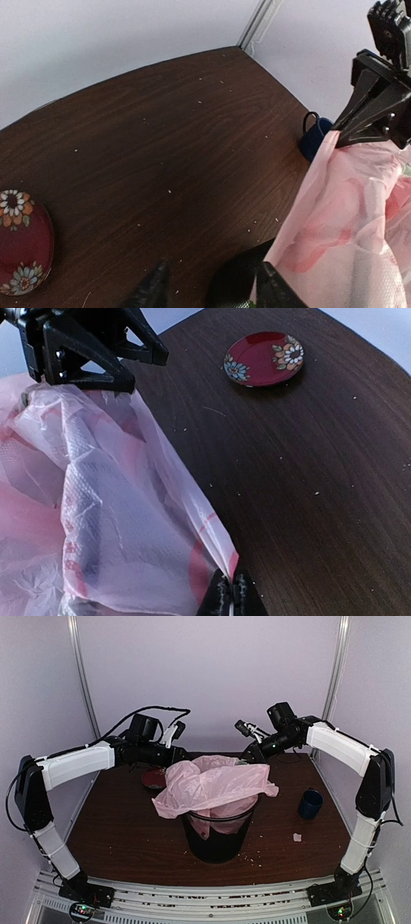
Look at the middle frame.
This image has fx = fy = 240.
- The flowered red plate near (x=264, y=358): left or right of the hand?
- From what I can see, right.
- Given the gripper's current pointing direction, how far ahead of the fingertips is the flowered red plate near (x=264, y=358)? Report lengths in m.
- Still 0.415 m.
